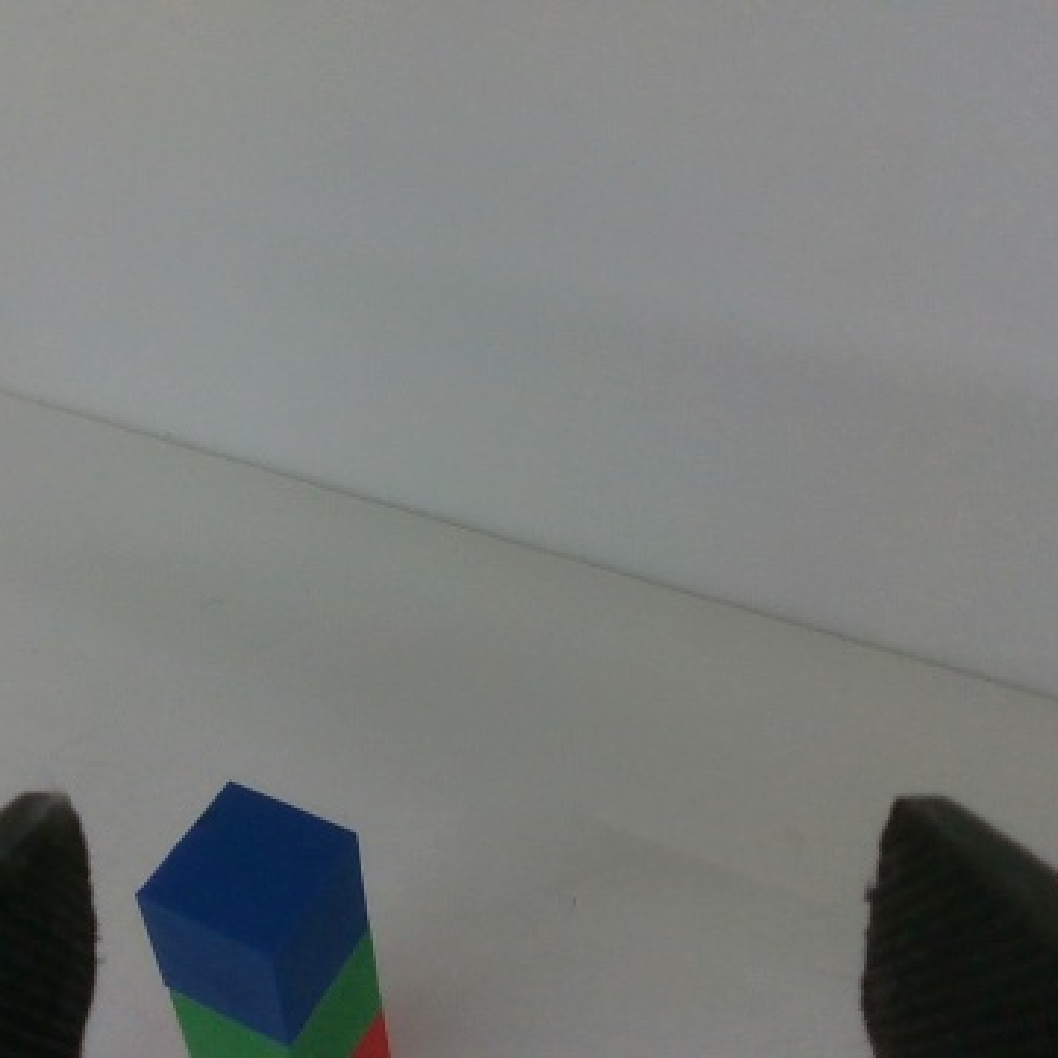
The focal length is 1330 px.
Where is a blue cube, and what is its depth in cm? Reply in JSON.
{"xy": [245, 889], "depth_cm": 38.9}
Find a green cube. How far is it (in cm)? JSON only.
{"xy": [330, 1012], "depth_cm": 41.6}
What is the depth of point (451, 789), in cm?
62.0
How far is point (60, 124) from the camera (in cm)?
75.1
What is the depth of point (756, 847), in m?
0.591
